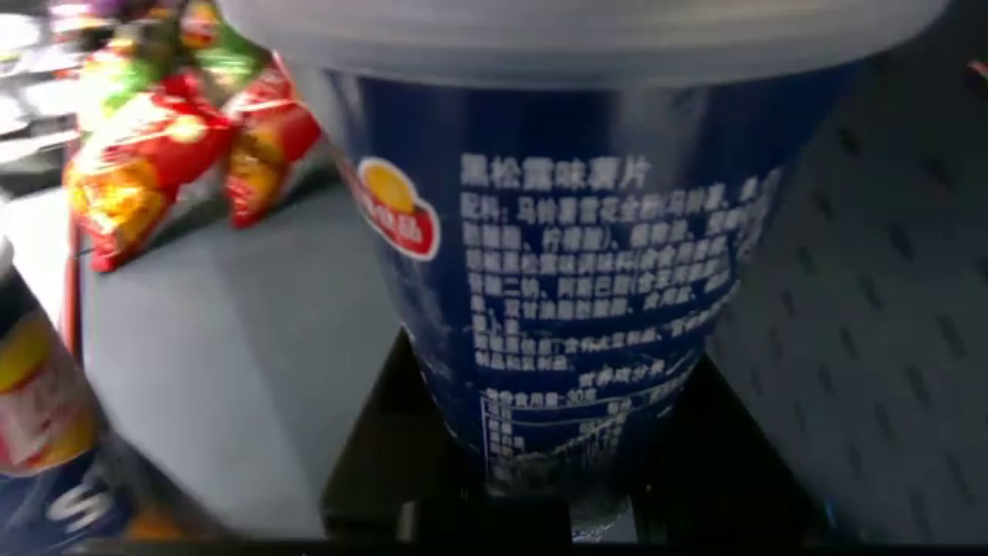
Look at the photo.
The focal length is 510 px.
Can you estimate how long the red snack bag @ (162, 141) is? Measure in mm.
Approx. 163 mm
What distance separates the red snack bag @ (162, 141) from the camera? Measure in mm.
Approx. 488 mm
